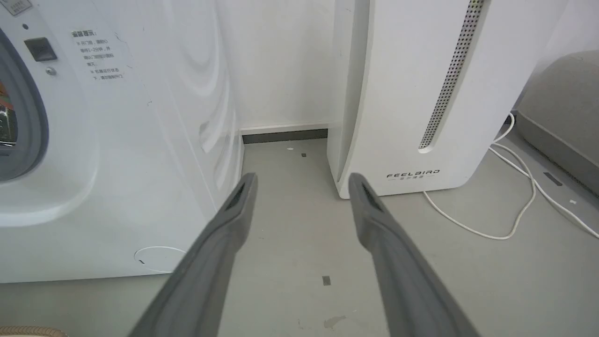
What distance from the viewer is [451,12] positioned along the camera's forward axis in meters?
0.36

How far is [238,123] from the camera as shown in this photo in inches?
32.84

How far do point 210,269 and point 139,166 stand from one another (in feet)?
0.99

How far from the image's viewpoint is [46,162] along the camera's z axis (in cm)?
30.6

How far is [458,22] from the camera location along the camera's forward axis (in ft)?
1.22

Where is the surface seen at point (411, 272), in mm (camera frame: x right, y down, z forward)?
(34, 32, 68)

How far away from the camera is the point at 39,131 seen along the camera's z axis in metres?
0.28

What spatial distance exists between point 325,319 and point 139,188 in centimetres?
41.0

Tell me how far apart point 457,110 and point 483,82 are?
6.7 centimetres

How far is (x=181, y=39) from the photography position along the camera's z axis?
35.4 cm

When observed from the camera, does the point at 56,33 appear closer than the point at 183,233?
Yes

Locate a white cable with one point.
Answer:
(534, 186)

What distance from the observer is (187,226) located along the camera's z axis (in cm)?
39.4

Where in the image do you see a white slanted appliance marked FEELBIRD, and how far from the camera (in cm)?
[421, 93], 44.7 cm

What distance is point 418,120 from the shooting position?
0.49 metres

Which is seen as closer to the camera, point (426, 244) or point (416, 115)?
point (416, 115)

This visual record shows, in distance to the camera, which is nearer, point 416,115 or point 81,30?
point 81,30

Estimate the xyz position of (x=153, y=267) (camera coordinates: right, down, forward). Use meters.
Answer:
(-0.302, 0.210, 0.471)

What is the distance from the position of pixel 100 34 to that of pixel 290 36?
575 mm
